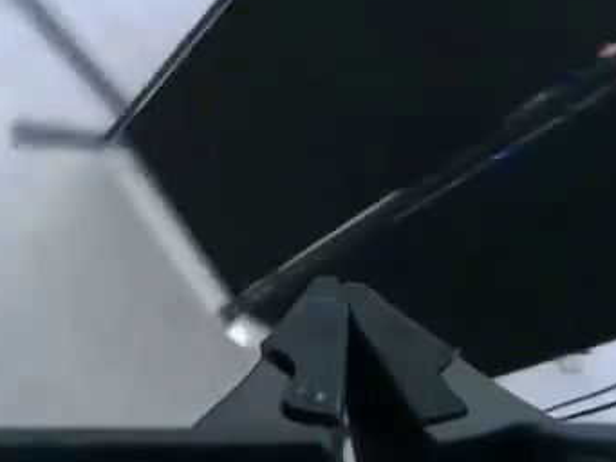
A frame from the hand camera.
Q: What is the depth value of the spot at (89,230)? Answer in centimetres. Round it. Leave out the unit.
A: 133
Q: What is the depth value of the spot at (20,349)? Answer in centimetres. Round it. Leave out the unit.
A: 111
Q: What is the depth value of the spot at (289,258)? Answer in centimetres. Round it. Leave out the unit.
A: 132
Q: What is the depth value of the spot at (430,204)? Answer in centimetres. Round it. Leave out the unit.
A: 107
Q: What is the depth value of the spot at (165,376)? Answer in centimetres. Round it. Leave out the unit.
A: 128
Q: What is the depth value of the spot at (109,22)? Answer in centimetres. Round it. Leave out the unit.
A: 170
